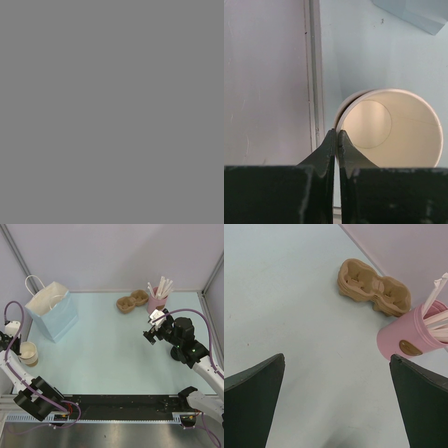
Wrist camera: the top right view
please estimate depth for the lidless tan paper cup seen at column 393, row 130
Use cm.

~20.0cm

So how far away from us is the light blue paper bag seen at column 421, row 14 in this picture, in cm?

~22.7cm

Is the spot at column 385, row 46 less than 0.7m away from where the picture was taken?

yes

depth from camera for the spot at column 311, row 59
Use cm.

~37.2cm

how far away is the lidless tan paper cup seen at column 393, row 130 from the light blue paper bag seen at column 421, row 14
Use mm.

~153mm

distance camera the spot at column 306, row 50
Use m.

~0.377m

